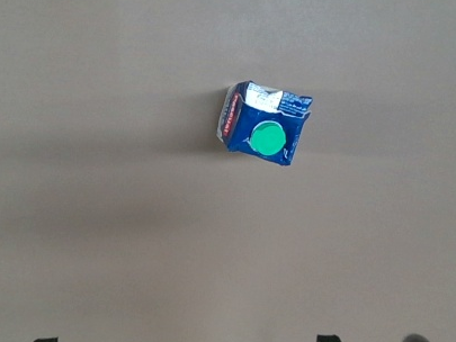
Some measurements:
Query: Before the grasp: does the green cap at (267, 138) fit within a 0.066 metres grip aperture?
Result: yes
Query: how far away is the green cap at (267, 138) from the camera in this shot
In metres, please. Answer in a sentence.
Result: It's 0.414 metres away.
